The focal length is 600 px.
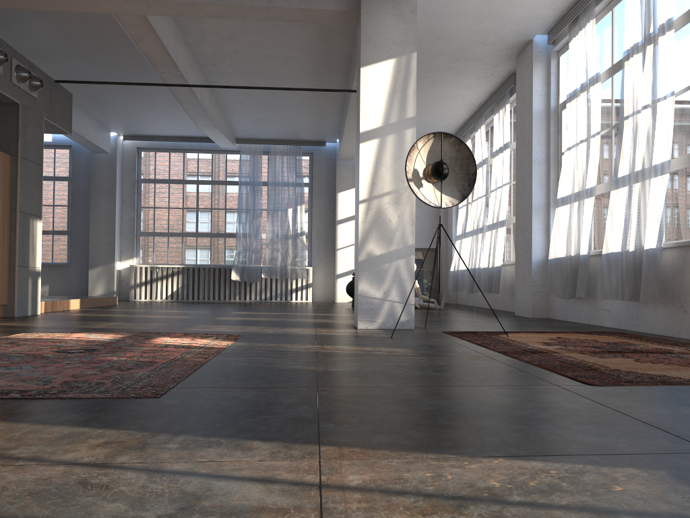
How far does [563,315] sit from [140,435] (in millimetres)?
6922

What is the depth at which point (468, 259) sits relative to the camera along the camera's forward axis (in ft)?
40.3

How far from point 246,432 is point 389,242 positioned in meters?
4.42

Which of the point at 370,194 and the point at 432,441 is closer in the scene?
the point at 432,441

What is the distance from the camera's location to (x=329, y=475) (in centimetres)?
143

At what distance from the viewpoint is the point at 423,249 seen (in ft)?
49.9

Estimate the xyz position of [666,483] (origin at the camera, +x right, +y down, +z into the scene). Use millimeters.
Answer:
(695, 496, 1402)

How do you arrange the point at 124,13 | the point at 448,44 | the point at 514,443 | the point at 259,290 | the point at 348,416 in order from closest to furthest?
the point at 514,443 → the point at 348,416 → the point at 124,13 → the point at 448,44 → the point at 259,290

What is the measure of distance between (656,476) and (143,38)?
7748 millimetres

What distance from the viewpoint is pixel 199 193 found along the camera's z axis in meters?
14.7

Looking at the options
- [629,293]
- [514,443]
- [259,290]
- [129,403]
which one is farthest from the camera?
[259,290]

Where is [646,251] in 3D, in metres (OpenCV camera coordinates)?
(2.58, -0.19, 5.58)

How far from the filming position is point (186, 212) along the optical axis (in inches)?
577

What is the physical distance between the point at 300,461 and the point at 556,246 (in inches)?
268

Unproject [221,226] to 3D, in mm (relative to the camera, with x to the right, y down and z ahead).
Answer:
(-3681, -1129, 14732)

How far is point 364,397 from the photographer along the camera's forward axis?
7.95 feet

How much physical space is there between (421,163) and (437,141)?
0.85 feet

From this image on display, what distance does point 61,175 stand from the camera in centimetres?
1439

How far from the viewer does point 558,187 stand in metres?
7.85

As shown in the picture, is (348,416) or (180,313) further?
(180,313)

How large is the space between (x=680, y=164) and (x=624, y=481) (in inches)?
197

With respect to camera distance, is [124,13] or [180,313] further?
[180,313]

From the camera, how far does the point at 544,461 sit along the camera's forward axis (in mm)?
1564
